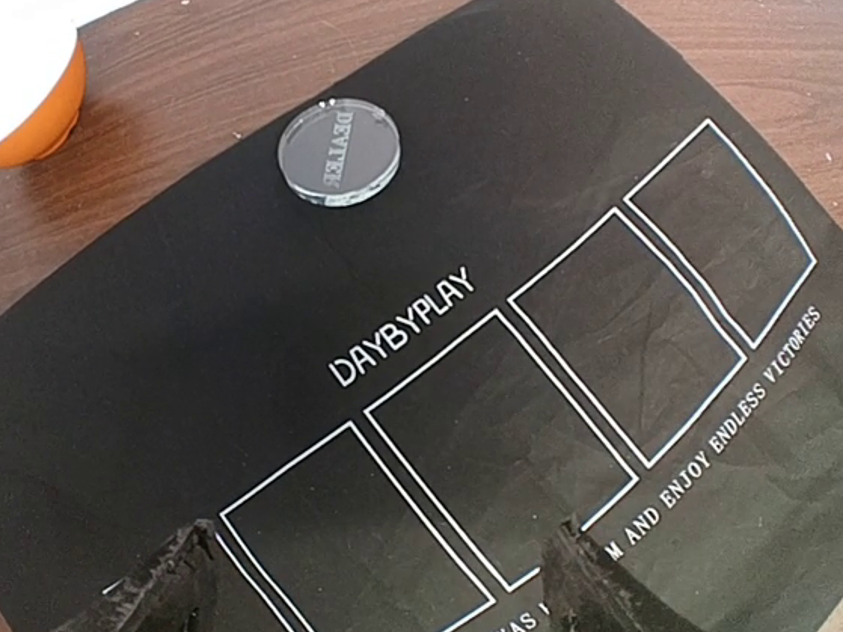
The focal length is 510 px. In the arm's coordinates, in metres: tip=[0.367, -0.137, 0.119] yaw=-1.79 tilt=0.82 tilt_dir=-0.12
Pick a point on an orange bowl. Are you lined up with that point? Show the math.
Orange bowl: at (14, 107)
Where the gripper would land if it went straight down: (410, 522)
Error right in the picture ≈ -0.223 m
Error up in the picture ≈ 0.204 m
Picture right, in the arm's axes = (cos(yaw), sin(yaw)) = (cos(-1.79), sin(-1.79)) = (-0.217, -0.976)
Picture up, in the arm's axes = (-sin(yaw), cos(yaw)) = (0.976, -0.217)
Move = error right × picture right + error up × picture up = -0.223 × (-0.217, -0.976) + 0.204 × (0.976, -0.217) = (0.247, 0.173) m
Goal = tip + move = (0.367, -0.137) + (0.247, 0.173) = (0.614, 0.036) m
Length of the move = √(0.247² + 0.173²) = 0.302 m
Lined up (within 0.02 m)? 0.302 ≥ 0.02, so no
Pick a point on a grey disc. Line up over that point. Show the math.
Grey disc: at (338, 153)
Where the gripper would land if it went straight down: (410, 522)
Error right in the picture ≈ -0.030 m
Error up in the picture ≈ 0.166 m
Picture right, in the arm's axes = (cos(yaw), sin(yaw)) = (cos(-1.79), sin(-1.79)) = (-0.217, -0.976)
Picture up, in the arm's axes = (-sin(yaw), cos(yaw)) = (0.976, -0.217)
Move = error right × picture right + error up × picture up = -0.030 × (-0.217, -0.976) + 0.166 × (0.976, -0.217) = (0.169, -0.007) m
Goal = tip + move = (0.367, -0.137) + (0.169, -0.007) = (0.536, -0.144) m
Length of the move = √(0.169² + (-0.007)²) = 0.169 m
Lined up before moving (within 0.02 m)? 0.169 ≥ 0.02, so no
